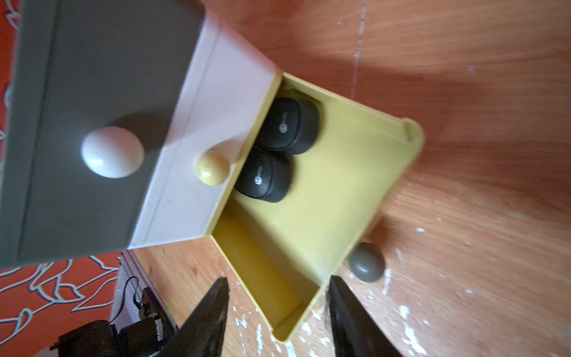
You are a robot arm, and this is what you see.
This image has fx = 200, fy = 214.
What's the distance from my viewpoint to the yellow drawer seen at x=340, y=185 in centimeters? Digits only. 20.7
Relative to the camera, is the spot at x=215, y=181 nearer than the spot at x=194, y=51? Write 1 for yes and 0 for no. 0
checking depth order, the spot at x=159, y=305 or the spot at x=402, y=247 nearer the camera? spot at x=402, y=247
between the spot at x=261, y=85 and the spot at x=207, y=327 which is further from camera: spot at x=261, y=85
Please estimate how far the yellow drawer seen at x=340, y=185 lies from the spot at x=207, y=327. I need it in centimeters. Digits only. 16.7
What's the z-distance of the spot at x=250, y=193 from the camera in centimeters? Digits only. 23.8
